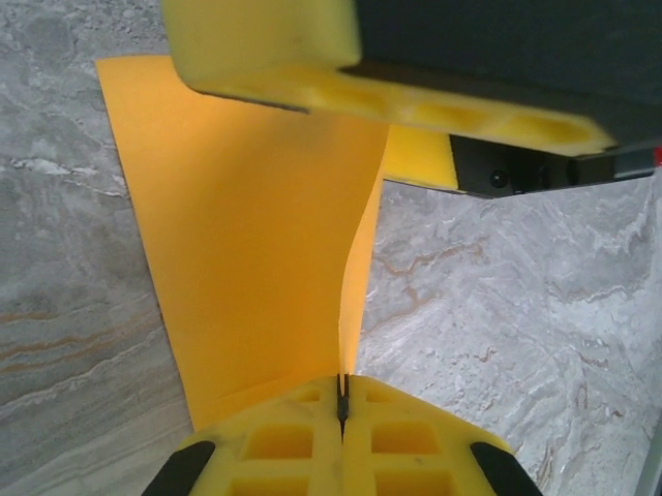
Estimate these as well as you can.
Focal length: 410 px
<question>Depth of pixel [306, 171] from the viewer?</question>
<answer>13.8 centimetres</answer>
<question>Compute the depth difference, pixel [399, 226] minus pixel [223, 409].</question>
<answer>5.3 centimetres</answer>
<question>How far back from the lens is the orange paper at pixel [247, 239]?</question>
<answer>12.5 centimetres</answer>
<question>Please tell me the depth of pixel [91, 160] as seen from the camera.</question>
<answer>10.7 centimetres</answer>
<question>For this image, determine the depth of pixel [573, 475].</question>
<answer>21.1 centimetres</answer>
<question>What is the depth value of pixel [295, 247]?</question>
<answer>13.4 centimetres</answer>
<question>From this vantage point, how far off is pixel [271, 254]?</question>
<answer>12.9 centimetres</answer>
